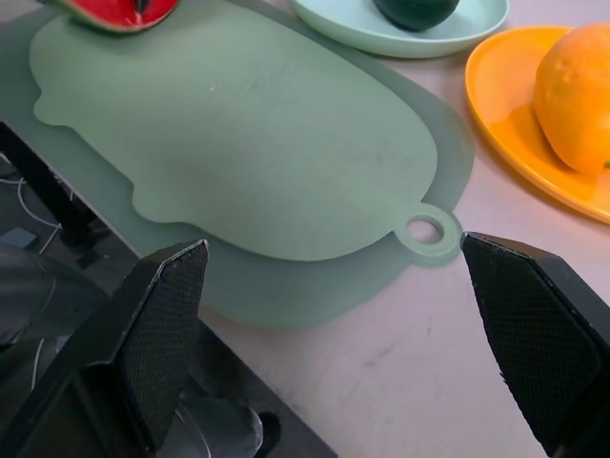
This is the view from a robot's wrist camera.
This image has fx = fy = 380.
(1) what is distance of the point at (364, 409) to the camera
No need to be exact.
Solution: about 14 cm
(2) Is the point at (344, 346) nearer the camera than the point at (376, 37), or is it the reverse?
Solution: the point at (344, 346)
(3) What's the depth of the point at (552, 245) in this frame? No need to be exact.
Solution: about 20 cm
